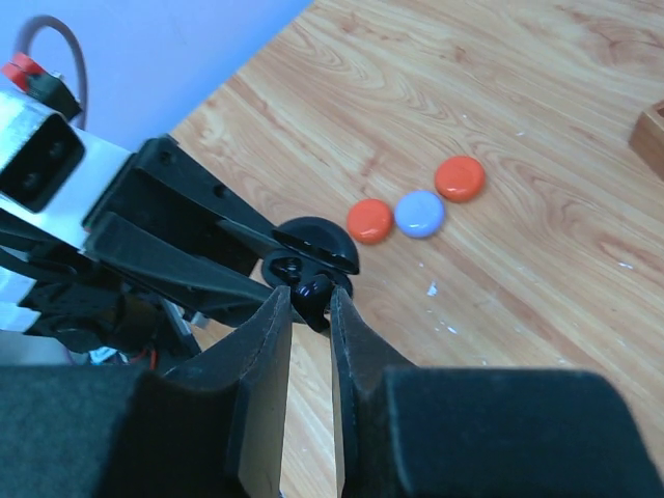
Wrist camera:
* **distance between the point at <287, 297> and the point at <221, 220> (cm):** 9.9
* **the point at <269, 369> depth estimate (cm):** 8.3
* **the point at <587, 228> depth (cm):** 35.7
